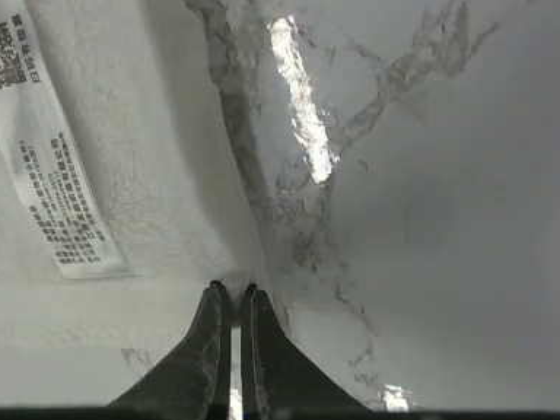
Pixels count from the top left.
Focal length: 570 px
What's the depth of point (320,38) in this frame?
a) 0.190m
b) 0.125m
b
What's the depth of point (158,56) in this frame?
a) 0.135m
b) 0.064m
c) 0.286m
a
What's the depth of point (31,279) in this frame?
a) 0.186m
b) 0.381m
a
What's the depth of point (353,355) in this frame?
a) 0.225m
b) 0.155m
b
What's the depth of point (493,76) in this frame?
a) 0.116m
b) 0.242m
a
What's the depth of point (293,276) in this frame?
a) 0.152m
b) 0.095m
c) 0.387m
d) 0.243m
a
